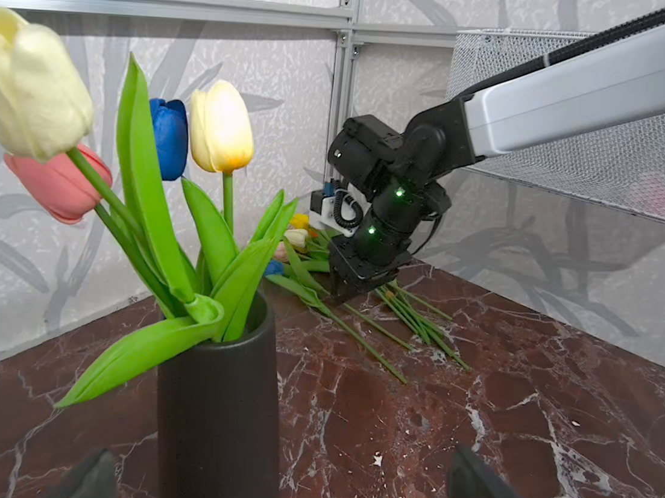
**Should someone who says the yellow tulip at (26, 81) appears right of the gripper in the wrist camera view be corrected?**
yes

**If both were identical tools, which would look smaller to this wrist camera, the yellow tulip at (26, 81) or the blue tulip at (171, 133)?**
the blue tulip

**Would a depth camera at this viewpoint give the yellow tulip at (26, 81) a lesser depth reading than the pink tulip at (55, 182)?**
yes

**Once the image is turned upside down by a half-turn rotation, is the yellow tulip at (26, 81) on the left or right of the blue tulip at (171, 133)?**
right

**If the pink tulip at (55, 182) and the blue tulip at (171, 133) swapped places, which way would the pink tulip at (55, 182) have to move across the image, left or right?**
right

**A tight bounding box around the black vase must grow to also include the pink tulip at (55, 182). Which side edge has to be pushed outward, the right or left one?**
left

